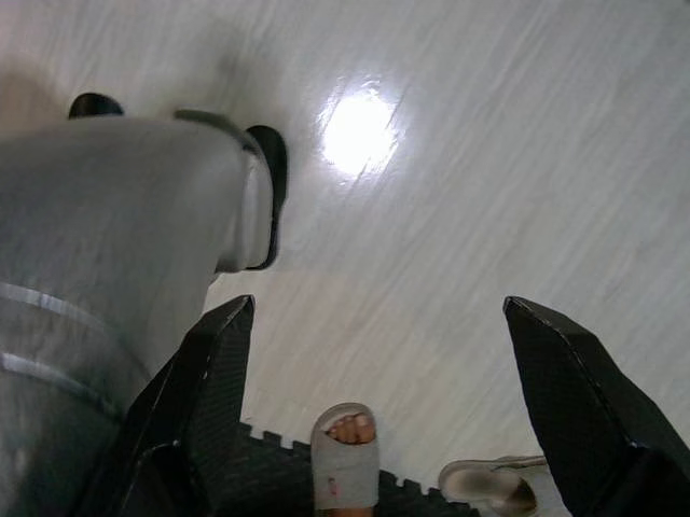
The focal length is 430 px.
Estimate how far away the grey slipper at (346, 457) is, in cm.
67.1
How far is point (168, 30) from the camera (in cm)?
50.2
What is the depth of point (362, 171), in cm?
55.4
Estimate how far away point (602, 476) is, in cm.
7.2
